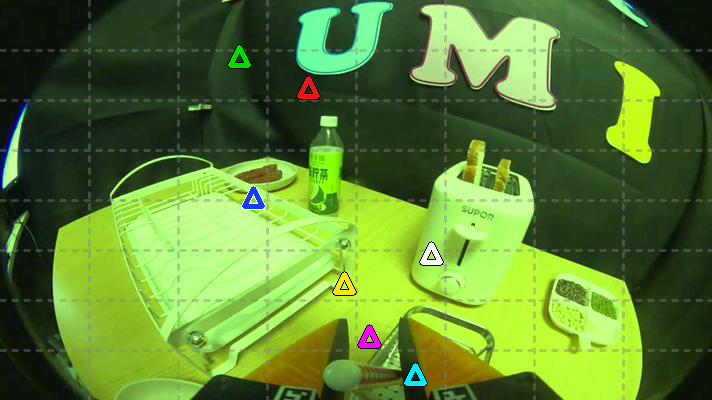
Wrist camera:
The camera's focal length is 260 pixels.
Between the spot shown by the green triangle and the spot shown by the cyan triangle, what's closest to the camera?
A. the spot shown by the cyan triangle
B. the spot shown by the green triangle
A
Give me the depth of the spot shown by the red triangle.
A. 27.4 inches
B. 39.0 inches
A
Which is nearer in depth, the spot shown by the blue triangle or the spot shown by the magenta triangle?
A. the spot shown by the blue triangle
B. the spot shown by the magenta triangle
B
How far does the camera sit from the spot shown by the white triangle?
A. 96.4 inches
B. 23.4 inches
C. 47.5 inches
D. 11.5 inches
D
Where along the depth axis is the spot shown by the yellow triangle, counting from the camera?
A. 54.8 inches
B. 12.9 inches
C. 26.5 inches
B
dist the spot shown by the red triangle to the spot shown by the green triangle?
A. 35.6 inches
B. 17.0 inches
B
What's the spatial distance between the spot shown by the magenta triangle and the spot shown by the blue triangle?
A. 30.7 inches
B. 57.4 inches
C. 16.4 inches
C
